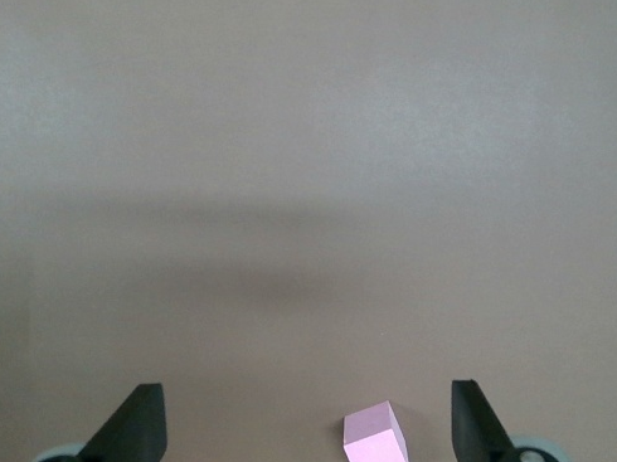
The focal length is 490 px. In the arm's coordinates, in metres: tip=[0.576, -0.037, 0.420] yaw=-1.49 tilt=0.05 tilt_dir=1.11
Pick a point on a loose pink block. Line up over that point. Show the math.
Loose pink block: at (375, 447)
Going straight down, the gripper lands at: (344, 226)
Error right in the image: about 0.034 m
Error up in the image: about -0.244 m
Image right, in the arm's axes = (cos(yaw), sin(yaw)) = (cos(-1.49), sin(-1.49)) = (0.081, -0.997)
Image up, in the arm's axes = (-sin(yaw), cos(yaw)) = (0.997, 0.081)
Move = error right * image right + error up * image up = 0.034 * (0.081, -0.997) + (-0.244) * (0.997, 0.081) = (-0.241, -0.054) m
Goal = tip + move = (0.576, -0.037) + (-0.241, -0.054) = (0.335, -0.091) m
Length of the move = sqrt((-0.241)^2 + (-0.054)^2) = 0.247 m
Lined up before the move (within 0.02 m)? 0.247 >= 0.02, so no
